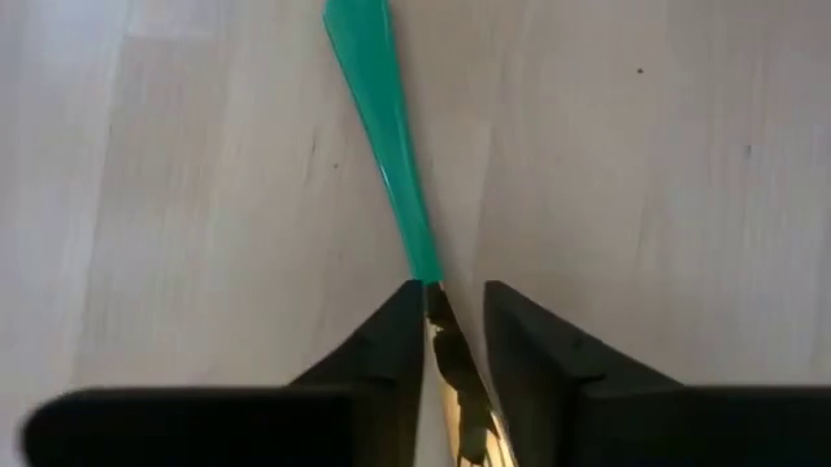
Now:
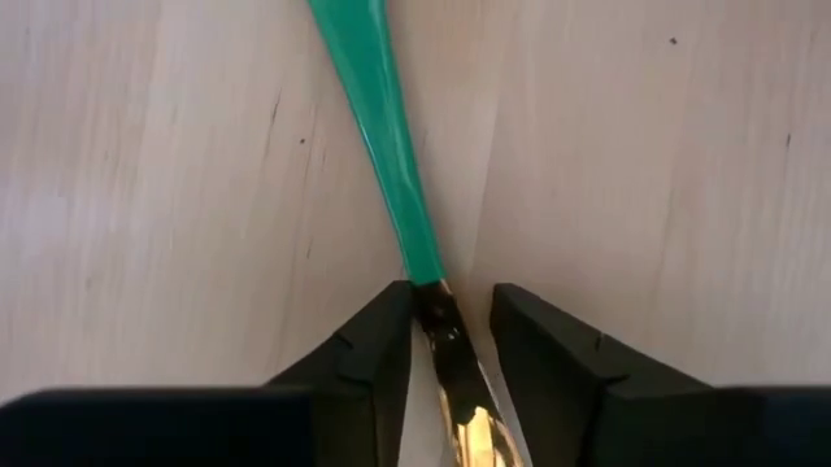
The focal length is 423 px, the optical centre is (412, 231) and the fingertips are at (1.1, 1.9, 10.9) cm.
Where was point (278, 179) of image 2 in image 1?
[317, 196]
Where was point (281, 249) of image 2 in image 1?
[319, 253]
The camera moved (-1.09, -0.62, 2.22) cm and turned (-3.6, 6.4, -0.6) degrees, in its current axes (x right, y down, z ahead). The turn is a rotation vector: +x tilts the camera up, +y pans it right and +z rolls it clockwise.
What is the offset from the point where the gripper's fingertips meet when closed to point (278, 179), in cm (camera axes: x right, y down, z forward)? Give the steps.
In image 1: (317, 196)
Lens distortion: small
Corrected for the turn = (317, 196) rotated by (3.6, -6.4, 0.6) degrees = (265, 166)
Parallax in x = 265 - 278 = -13 px
Pixels from centre = 265 - 412 = -147 px
Depth = (focal length * move right - pixels from centre * move ahead) / parallax = (423 * (-1.09) - (-147) * 2.22) / (-13) = (-461.07 - (-326.34)) / (-13) = -134.73 / (-13) = 10.4 cm
Right of the camera = (x - centre x) * depth / focal length = (278 - 412) * 10.4 / 423 = -3.3 cm
Down from the camera = (y - centre y) * depth / focal length = (179 - 231) * 10.4 / 423 = -1.3 cm
Offset = (right, down, depth) - fingertips = (-3.3, -1.3, 10.4) - (1.1, 1.9, 10.9) = (-4.4, -3.2, -0.5) cm
Is that point where the fingertips would close? no
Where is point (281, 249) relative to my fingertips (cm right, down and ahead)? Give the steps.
In image 1: (319, 253)
Lens distortion: small
Corrected for the turn = (319, 253) rotated by (3.6, -6.4, 0.6) degrees = (268, 225)
Parallax in y = 225 - 249 = -24 px
Pixels from centre = 225 - 231 = -6 px
Depth = (focal length * move down - pixels from centre * move ahead) / parallax = (423 * (-0.62) - (-6) * 2.22) / (-24) = (-262.26 - (-13.32)) / (-24) = -248.94 / (-24) = 10.4 cm
Right of the camera = (x - centre x) * depth / focal length = (281 - 412) * 10.4 / 423 = -3.2 cm
Down from the camera = (y - centre y) * depth / focal length = (249 - 231) * 10.4 / 423 = 0.4 cm
Offset = (right, down, depth) - fingertips = (-3.2, 0.4, 10.4) - (1.1, 1.9, 10.9) = (-4.3, -1.5, -0.5) cm
Is that point where the fingertips would close? maybe
